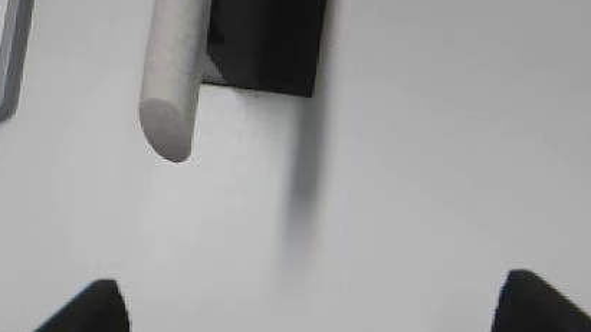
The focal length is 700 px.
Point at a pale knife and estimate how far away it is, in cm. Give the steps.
Location: (180, 28)
Edge pixels: (154, 7), (209, 17)
Size in the image = √((209 − 154)² + (17 − 7)²) = 56 px
Physical size ≈ 2.2 cm
Depth = focal length × physical size / size in the image = 700 × 2.2 / 56 = 27.5 cm
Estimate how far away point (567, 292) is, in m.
0.391
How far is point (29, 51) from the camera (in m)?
0.422
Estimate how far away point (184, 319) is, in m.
0.399
